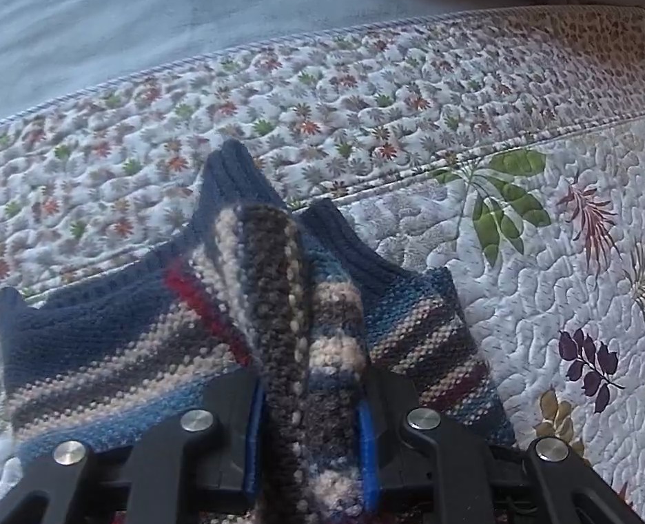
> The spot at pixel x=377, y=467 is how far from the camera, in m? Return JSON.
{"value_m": 0.071}
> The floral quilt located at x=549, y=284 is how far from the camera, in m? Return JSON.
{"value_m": 0.319}
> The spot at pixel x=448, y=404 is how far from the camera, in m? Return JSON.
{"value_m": 0.243}
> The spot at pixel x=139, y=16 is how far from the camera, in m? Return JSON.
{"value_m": 0.315}
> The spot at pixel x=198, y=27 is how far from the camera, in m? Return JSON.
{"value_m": 0.320}
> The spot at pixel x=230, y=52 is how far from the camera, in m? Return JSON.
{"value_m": 0.315}
